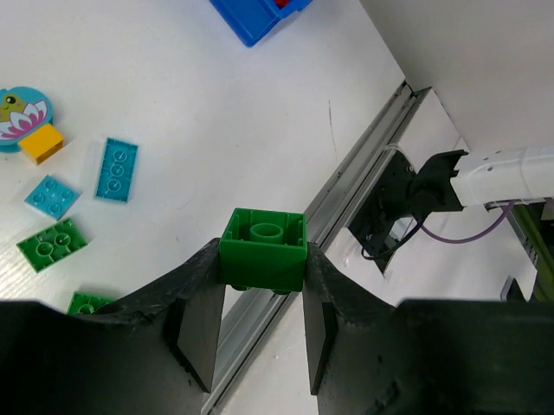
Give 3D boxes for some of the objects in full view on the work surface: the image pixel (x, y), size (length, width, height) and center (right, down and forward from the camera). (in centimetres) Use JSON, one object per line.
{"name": "yellow toy brick", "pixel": [44, 142], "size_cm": [3.3, 2.2, 3.1], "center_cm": [-22.3, -5.8, 32.1]}
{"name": "blue toy brick", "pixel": [116, 172], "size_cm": [6.4, 3.1, 2.0], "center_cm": [-16.9, -3.9, 35.9]}

